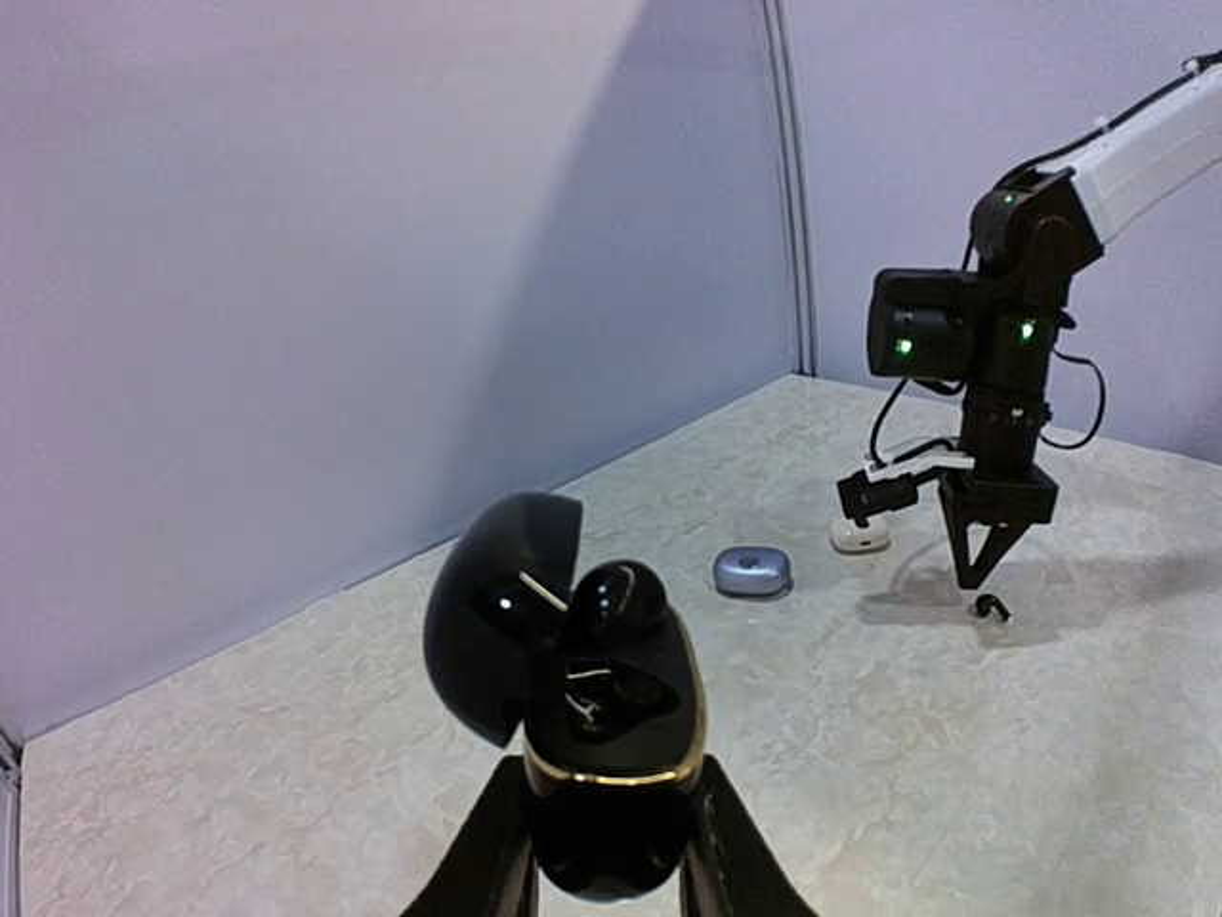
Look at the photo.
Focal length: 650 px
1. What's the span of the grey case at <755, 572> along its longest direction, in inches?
About 2.5 in
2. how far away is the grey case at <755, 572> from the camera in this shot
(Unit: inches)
About 19.7 in
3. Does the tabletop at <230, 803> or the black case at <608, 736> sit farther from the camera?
The tabletop
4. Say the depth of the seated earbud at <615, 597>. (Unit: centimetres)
About 8.4 cm
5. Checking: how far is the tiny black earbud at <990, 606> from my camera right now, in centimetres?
About 42.6 cm
